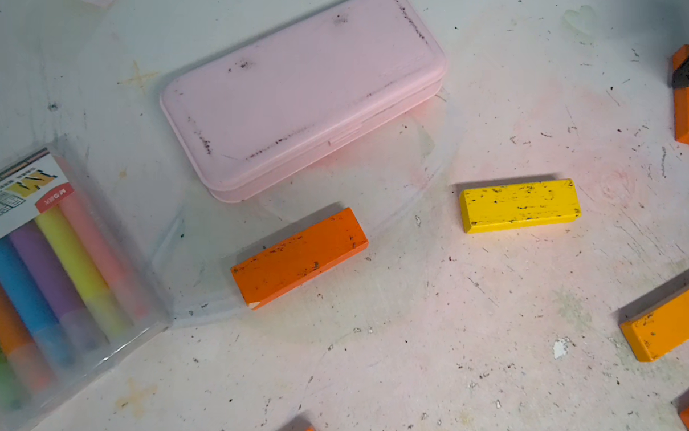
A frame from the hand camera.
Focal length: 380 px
How far back from the lens is the spot at <122, 347> (cm)? Reply in plain English. Answer: Roughly 25.2 cm from the viewpoint.
What's the distance between the spot at <127, 398> and the spot at <547, 16> (cm)? Reply in plain English. Answer: approx 43.2 cm
Tell me: the spot at <83, 330> or the spot at <547, 16>, which is nearer the camera? Reply in plain English. Answer: I'd say the spot at <83, 330>.
Compute the depth of the spot at <12, 263> in camera coordinates. Answer in cm. Reply in plain English. Answer: Around 26.2 cm.
From this vantage point, how far off is the spot at <538, 247> (cm)? Reply in plain English. Answer: It's 27.6 cm away.
